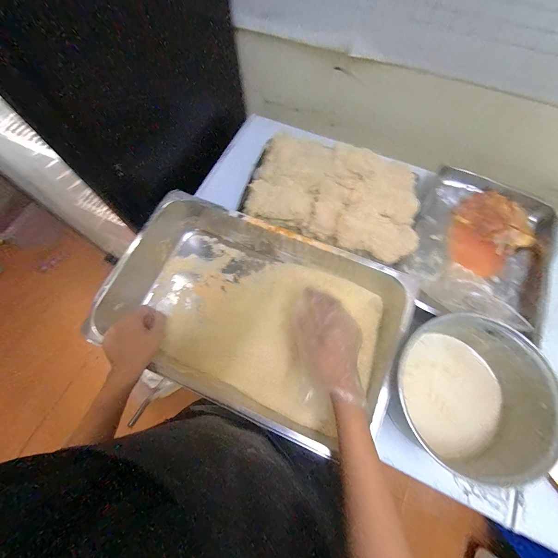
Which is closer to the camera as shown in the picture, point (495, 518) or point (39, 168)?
point (495, 518)

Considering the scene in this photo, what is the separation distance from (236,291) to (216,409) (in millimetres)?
251

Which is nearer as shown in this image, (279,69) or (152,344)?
(152,344)

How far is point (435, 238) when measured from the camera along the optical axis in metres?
0.620

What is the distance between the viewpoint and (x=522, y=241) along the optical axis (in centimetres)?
61.0

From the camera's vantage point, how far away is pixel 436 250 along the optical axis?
602mm

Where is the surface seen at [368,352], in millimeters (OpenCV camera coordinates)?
(169, 139, 523)

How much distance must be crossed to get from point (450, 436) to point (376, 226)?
0.392 meters

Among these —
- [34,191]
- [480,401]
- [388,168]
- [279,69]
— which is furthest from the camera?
[34,191]

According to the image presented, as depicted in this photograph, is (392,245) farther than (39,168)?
No

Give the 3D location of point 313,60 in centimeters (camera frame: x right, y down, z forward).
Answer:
(8.3, -53.0, 67.3)

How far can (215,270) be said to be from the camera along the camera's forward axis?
0.622 metres

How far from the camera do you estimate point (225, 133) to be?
0.930 meters

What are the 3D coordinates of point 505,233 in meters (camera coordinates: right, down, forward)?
(0.497, -0.099, 0.609)

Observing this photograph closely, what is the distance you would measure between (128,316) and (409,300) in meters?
0.498

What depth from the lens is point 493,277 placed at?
0.593 metres

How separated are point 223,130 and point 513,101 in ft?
2.489

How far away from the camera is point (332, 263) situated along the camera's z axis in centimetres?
54.6

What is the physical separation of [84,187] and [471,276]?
1.156m

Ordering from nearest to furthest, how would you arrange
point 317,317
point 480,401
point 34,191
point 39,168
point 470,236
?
point 317,317
point 480,401
point 470,236
point 39,168
point 34,191

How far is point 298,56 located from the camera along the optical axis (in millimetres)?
680

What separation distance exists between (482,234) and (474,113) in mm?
279

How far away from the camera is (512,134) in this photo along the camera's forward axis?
0.659 meters
